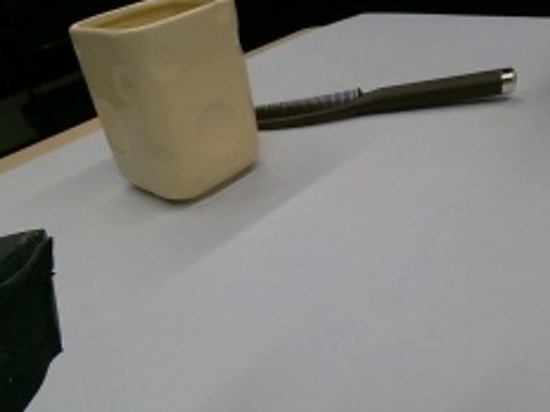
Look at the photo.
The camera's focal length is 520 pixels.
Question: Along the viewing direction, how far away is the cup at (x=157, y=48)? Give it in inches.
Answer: approx. 10.9 inches

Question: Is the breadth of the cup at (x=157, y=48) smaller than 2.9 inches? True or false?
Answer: false

